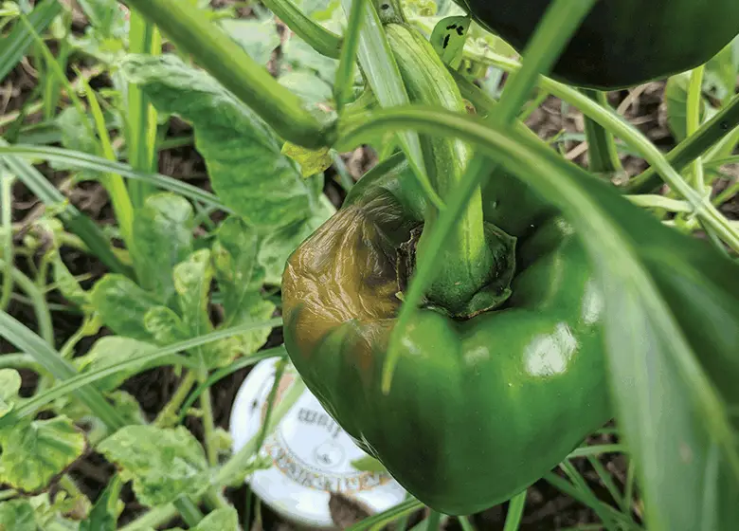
> What is the direct line distance between the white plastic lid seen at (304, 455) and the green bell pepper seen at (447, 363)? Use a full sentence.
The white plastic lid seen at (304, 455) and the green bell pepper seen at (447, 363) sit about 8.0 inches from each other.
> What is the direct line distance between the yellowing leaf seen at (308, 158) and the pepper plant leaf seen at (227, 140)? Use a full sentence.
In the real scene, the yellowing leaf seen at (308, 158) and the pepper plant leaf seen at (227, 140) are separated by 2.9 inches, point to point.
> From the viewpoint of this shot, is the pepper stem seen at (446, 176) under 20 inches away? Yes or no?
Yes.
> Determine whether the pepper plant leaf seen at (227, 140) is positioned farther from the camera than the yellowing leaf seen at (308, 158). Yes or no?
Yes.
